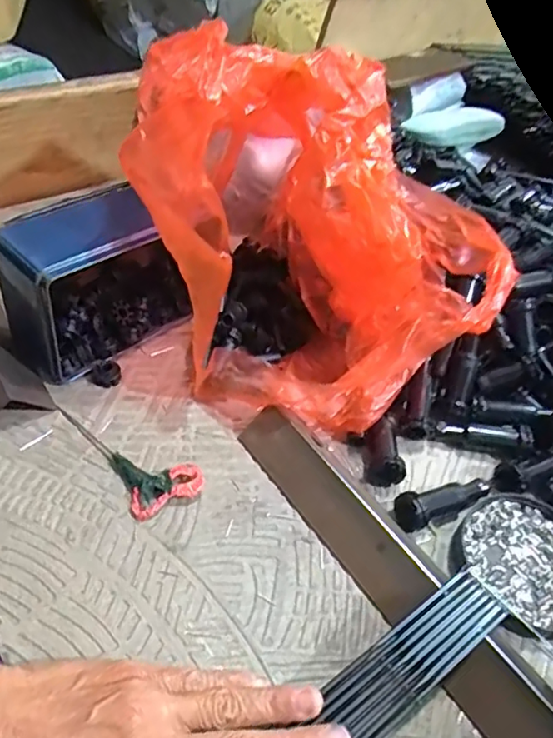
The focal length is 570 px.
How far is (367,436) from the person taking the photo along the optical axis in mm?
395

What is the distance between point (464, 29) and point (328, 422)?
75.0 centimetres

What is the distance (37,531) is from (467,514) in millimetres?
261

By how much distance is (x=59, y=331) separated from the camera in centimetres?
39.5

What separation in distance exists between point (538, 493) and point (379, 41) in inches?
24.22

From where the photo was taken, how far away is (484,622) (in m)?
0.290

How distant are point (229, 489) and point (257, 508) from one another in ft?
0.072

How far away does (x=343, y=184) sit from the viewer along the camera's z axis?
0.376m

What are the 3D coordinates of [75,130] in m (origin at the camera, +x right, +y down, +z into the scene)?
(-0.190, -0.225, 0.534)

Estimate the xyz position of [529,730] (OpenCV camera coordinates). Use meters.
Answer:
(0.121, 0.174, 0.272)

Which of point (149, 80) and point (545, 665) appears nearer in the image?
point (545, 665)

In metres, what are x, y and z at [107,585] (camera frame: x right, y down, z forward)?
(-0.091, 0.116, 0.304)

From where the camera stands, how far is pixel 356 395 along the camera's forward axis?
386 millimetres

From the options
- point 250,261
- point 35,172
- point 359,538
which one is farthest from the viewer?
point 35,172

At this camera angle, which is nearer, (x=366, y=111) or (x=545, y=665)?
(x=545, y=665)

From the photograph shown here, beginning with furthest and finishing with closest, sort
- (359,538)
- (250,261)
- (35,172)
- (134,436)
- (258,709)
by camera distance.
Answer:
(35,172), (250,261), (134,436), (359,538), (258,709)

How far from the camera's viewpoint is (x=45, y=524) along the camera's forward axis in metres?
0.323

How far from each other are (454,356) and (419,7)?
0.568m

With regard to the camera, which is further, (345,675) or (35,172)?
(35,172)

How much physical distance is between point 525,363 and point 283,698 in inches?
11.62

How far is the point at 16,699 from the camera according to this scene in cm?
23.8

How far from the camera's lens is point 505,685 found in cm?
28.2

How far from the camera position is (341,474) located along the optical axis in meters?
0.361
